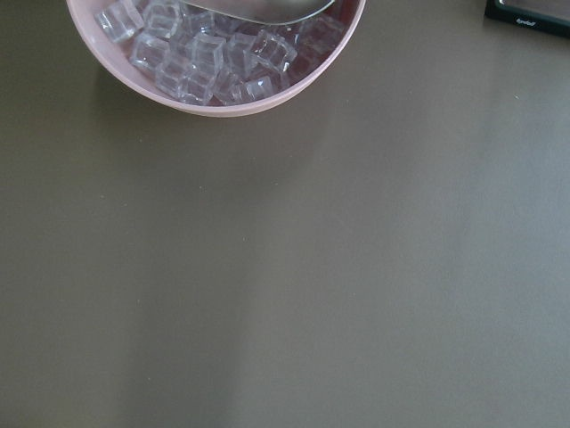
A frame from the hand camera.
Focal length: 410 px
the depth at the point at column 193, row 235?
346 millimeters

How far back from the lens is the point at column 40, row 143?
349 millimeters

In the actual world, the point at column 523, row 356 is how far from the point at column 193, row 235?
293 millimeters

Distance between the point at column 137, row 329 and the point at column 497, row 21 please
403 millimeters

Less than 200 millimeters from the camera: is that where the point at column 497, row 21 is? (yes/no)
no

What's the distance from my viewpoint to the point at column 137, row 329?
342 millimeters

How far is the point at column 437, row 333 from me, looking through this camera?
343 millimeters

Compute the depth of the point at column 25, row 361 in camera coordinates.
340 millimeters

